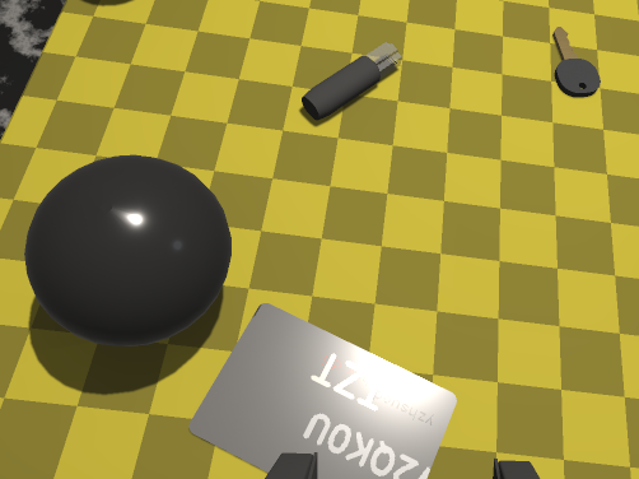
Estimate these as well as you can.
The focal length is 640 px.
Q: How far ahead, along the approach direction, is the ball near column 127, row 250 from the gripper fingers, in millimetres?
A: 79 millimetres.
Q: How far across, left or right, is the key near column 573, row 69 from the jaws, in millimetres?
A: Right 82 millimetres.
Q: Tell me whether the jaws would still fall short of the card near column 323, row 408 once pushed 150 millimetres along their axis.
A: No.
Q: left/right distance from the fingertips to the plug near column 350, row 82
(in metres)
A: Left 0.029 metres.
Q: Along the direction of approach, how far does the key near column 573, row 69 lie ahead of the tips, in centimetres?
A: 23.1 centimetres.
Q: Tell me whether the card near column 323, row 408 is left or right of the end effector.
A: Left.
